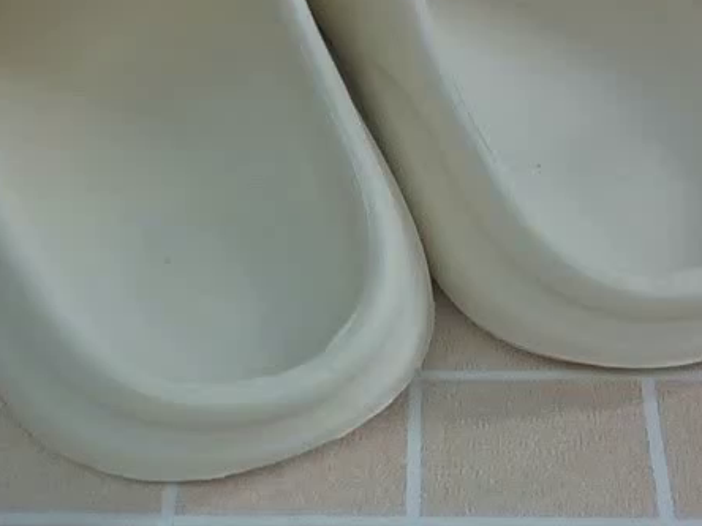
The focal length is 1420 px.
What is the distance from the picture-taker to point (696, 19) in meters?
0.348

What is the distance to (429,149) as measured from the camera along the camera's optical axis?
316 mm

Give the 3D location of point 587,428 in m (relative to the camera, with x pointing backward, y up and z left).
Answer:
(-0.291, -0.034, -0.048)

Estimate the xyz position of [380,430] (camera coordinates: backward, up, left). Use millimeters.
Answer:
(-293, -35, -6)

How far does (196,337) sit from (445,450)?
5.5cm

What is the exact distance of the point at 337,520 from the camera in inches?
10.85

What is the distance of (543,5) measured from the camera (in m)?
0.375

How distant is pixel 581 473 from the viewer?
0.282m

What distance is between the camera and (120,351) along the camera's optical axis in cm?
28.2

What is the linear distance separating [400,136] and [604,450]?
0.087m

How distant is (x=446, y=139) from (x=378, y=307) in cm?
5.1

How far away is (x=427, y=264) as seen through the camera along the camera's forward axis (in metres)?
0.314

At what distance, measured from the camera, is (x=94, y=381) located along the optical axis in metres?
0.269

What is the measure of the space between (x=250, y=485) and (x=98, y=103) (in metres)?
0.118

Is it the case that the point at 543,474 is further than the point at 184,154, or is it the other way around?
the point at 184,154

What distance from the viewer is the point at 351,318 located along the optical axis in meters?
0.275

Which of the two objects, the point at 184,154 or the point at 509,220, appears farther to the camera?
the point at 184,154

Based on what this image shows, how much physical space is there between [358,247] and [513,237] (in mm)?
31

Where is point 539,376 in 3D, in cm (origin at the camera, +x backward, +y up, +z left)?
(-30.2, -2.4, -4.0)
